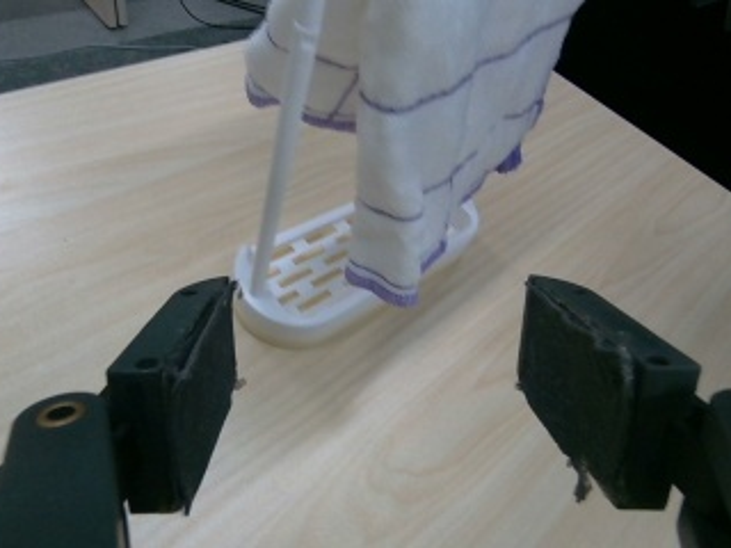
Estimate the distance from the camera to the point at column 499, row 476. Maybe 24.7 cm.
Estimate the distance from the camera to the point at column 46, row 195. Maybe 27.6 cm.
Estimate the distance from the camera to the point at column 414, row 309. Maybe 29.4 cm.
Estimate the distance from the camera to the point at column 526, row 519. Maybe 23.8 cm.
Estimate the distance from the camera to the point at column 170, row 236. Maybe 28.2 cm.
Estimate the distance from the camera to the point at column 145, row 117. Maybe 33.6 cm.
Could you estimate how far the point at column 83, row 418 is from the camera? Roughly 6.3 cm.
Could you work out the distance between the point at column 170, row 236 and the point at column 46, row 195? They're about 7.5 cm apart.
